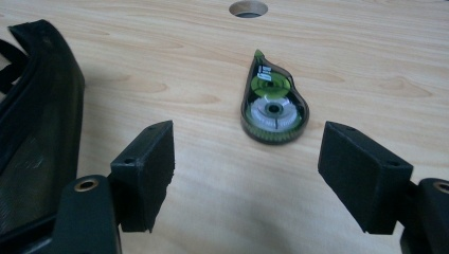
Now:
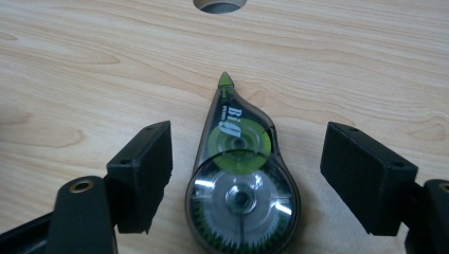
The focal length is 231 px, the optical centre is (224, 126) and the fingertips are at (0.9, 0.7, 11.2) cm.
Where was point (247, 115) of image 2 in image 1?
[274, 70]
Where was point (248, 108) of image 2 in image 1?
[274, 67]
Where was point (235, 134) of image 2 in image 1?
[268, 79]
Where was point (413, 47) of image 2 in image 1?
[387, 37]
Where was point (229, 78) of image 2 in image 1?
[260, 52]
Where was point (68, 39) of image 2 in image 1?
[144, 34]
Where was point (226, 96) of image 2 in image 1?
[260, 61]
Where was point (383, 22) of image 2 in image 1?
[367, 23]
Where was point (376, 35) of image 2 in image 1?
[361, 30]
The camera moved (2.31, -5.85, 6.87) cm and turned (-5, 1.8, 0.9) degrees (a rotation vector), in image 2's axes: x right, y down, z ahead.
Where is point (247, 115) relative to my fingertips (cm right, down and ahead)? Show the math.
Same point in image 1: (274, 70)
Lens distortion: small
With the camera's turn undone = (274, 70) rotated by (5, -1.8, -0.9) degrees = (267, 48)
Disparity in y = 48 - 115 = -67 px
Pixels from centre = 48 - 126 = -78 px
Depth = (focal length * move down - pixels from centre * move ahead) / disparity = (231 * (-5.85) - (-78) * 6.87) / (-67) = (-1351.35 - (-535.86)) / (-67) = -815.49 / (-67) = 12.2 cm
Right of the camera = (x - centre x) * depth / focal length = (247 - 224) * 12.2 / 231 = 1.2 cm
Down from the camera = (y - centre y) * depth / focal length = (115 - 126) * 12.2 / 231 = -0.6 cm
From the fingertips = (right, down, depth) - fingertips = (1.2, -0.6, 12.2) - (0.9, 0.7, 11.2) = (0.3, -1.3, 1.0) cm
Is that point where the fingertips would close? maybe
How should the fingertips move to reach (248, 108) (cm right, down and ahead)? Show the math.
Same point in image 1: (274, 67)
Lens distortion: small
With the camera's turn undone = (274, 67) rotated by (5, -1.8, -0.9) degrees = (267, 45)
Disparity in y = 45 - 108 = -63 px
Pixels from centre = 45 - 126 = -81 px
Depth = (focal length * move down - pixels from centre * move ahead) / disparity = (231 * (-5.85) - (-81) * 6.87) / (-63) = (-1351.35 - (-556.47)) / (-63) = -794.88 / (-63) = 12.6 cm
Right of the camera = (x - centre x) * depth / focal length = (248 - 224) * 12.6 / 231 = 1.3 cm
Down from the camera = (y - centre y) * depth / focal length = (108 - 126) * 12.6 / 231 = -1.0 cm
From the fingertips = (right, down, depth) - fingertips = (1.3, -1.0, 12.6) - (0.9, 0.7, 11.2) = (0.4, -1.7, 1.4) cm
Is that point where the fingertips would close? no
